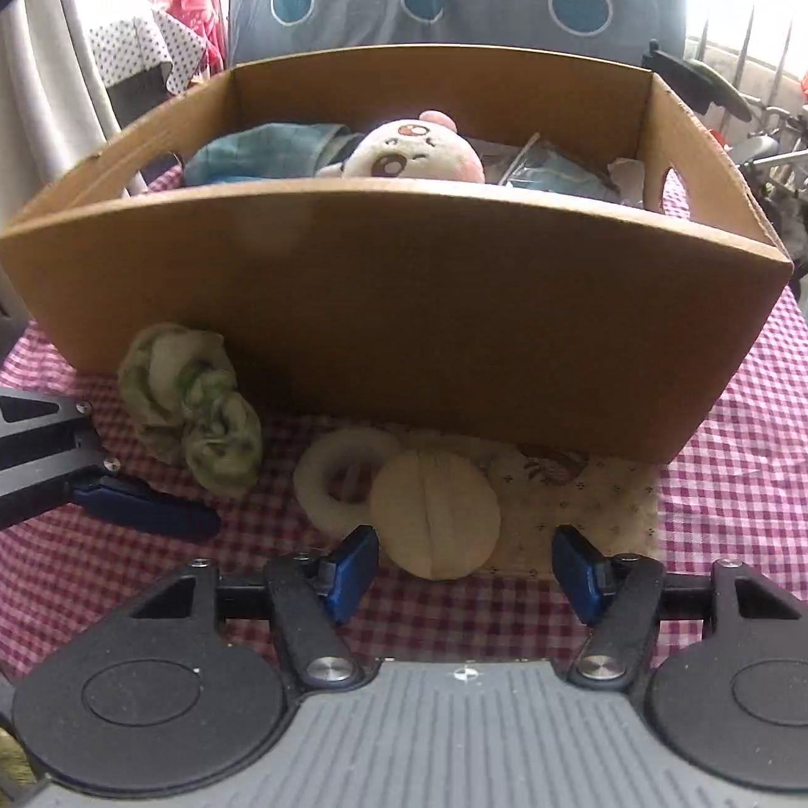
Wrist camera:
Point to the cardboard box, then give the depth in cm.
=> (396, 299), 15.2 centimetres
